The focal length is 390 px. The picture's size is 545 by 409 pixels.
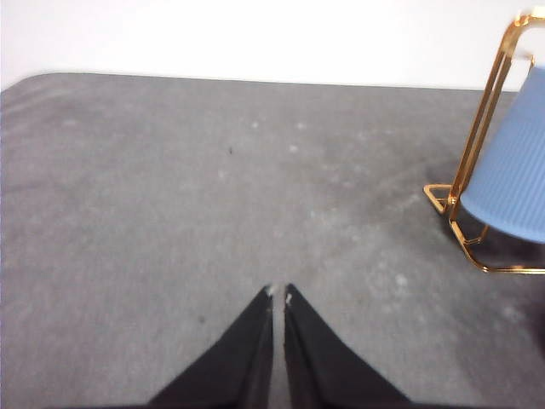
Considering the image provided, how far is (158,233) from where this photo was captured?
1.093 feet

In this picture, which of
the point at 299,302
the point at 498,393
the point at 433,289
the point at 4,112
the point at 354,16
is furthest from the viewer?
the point at 354,16

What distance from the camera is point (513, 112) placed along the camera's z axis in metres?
0.278

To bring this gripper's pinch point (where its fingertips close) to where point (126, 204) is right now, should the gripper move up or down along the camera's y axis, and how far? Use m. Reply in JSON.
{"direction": "up", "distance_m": 0.030}

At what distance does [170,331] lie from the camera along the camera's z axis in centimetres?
25.3

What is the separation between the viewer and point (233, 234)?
33.6 centimetres

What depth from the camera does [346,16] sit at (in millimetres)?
649

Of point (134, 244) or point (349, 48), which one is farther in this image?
point (349, 48)

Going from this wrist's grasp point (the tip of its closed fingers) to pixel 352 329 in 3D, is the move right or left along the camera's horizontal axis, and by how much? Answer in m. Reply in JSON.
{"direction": "right", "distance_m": 0.048}

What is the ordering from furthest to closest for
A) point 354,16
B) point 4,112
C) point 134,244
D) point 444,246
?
point 354,16 > point 4,112 > point 444,246 > point 134,244

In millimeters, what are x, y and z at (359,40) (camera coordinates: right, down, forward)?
(140, -285, 671)

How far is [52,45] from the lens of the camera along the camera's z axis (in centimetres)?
65.6

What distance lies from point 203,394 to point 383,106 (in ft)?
2.022

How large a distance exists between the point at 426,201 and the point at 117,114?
1.379 ft

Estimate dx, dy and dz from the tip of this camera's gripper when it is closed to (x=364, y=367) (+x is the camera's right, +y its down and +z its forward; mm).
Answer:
(16, 3, -46)

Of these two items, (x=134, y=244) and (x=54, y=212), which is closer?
(x=134, y=244)

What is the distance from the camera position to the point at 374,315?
0.272 m

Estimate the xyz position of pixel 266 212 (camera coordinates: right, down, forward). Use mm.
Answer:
(-11, 7, 367)

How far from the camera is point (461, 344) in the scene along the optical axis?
0.256m

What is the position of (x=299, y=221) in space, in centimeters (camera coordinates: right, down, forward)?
(1.9, 1.6, 35.7)

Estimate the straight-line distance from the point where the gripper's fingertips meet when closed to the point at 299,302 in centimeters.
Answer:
1.6

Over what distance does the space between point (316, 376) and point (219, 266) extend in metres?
0.237

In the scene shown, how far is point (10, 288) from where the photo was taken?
0.275 metres

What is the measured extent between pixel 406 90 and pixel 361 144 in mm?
263

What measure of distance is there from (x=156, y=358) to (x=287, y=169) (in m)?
0.258

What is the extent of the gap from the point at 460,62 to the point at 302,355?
0.754 meters

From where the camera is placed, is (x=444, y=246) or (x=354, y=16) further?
(x=354, y=16)
